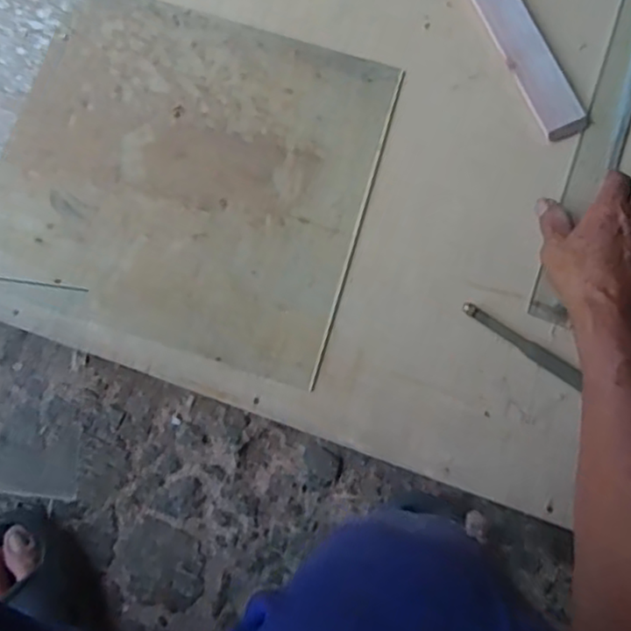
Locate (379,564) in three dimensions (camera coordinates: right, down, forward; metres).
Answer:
(0.021, 0.084, 0.252)

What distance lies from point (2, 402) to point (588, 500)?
19.10 inches

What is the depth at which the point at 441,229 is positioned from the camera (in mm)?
579

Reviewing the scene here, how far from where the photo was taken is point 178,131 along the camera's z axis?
1.859 ft

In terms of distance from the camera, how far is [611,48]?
0.590 meters

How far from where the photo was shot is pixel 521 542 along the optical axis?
0.614 m

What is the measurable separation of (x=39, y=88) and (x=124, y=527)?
39.7 cm

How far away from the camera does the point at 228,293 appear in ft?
1.873

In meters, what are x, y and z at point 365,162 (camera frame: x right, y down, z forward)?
(0.045, -0.139, 0.579)

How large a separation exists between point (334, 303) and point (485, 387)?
5.60 inches

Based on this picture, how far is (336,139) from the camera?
0.579 meters

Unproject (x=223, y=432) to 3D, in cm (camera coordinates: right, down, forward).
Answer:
(-8.5, 10.1, 61.9)

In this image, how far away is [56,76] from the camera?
55.0cm

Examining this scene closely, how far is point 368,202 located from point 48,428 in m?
0.353

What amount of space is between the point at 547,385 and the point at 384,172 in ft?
0.730

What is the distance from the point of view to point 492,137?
1.908ft

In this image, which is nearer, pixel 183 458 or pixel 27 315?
pixel 27 315

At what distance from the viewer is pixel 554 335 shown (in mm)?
575

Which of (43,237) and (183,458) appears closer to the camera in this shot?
(43,237)

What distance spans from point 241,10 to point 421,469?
0.439m
